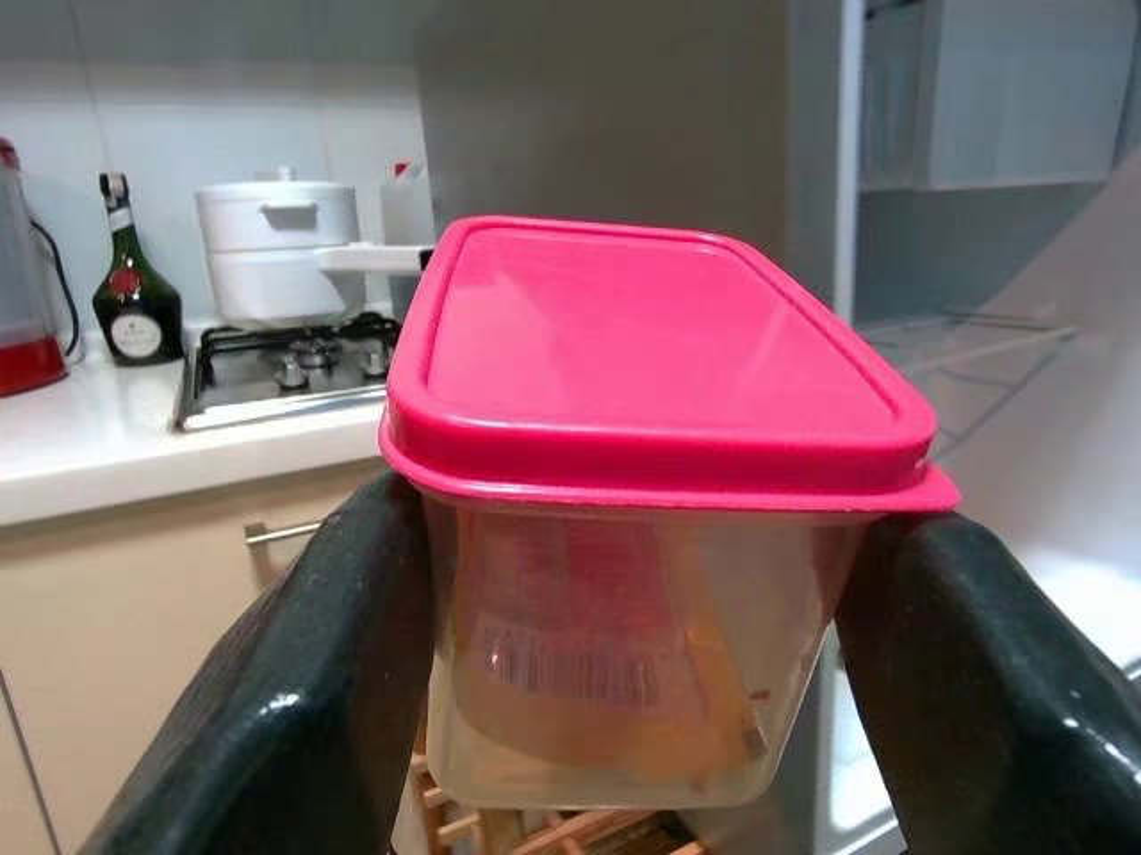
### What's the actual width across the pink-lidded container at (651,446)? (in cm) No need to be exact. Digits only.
5

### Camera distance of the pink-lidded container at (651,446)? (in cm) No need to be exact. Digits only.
7

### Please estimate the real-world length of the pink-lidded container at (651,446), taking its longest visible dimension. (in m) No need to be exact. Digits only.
0.11

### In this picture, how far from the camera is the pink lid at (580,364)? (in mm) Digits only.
88

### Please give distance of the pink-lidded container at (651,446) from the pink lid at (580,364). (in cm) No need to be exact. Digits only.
2

